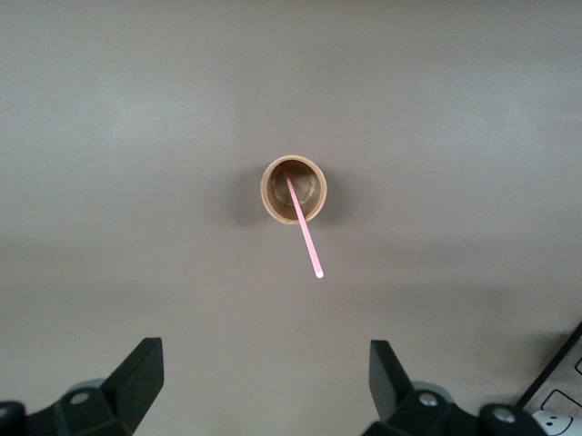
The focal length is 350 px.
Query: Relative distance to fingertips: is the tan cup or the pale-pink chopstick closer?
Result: The pale-pink chopstick
